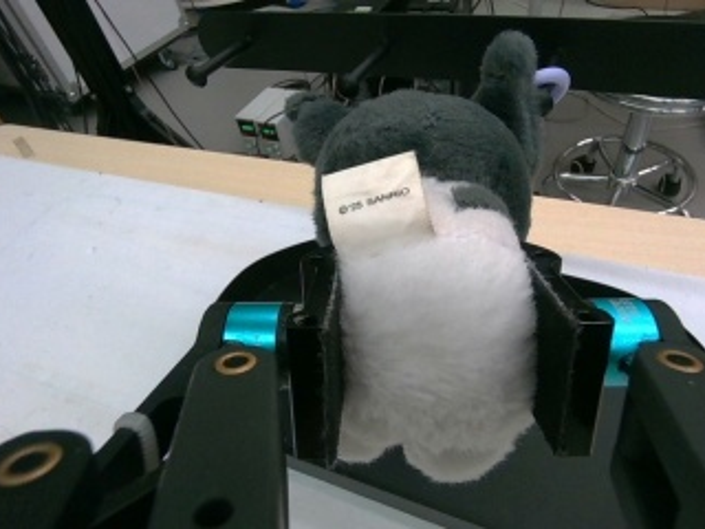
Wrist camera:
how far away is the grey-and-white plush toy near (439, 320) from point (7, 402)
Round it.
My estimate is 0.36 meters.
From the camera's point of view, is point (3, 254) or the grey-and-white plush toy near (439, 320) farther away?
Point (3, 254) lies farther out.
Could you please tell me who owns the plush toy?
Sorry, the photo can't show that.
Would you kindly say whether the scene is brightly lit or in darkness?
It's brightly lit.
Which of these two is further from the camera: point (236, 331), point (7, 402)?
Point (7, 402) is the farther one.
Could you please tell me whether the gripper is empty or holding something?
It's holding something.
If I'm looking through this camera, how far away is the white tag near (373, 203)? Round it.
Maybe 0.09 meters.
